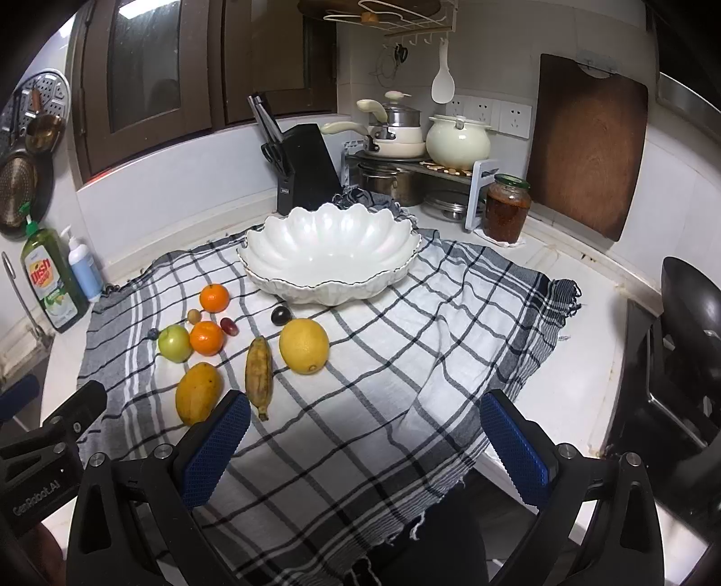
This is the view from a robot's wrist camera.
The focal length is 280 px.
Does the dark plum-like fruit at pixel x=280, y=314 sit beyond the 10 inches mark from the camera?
yes
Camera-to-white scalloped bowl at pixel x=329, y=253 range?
19.9 inches
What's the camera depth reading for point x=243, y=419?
3.9 inches
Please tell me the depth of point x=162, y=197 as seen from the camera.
19.3 inches
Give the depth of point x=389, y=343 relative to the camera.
13.5 inches
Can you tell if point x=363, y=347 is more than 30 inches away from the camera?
no
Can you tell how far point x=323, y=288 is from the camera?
12.6 inches
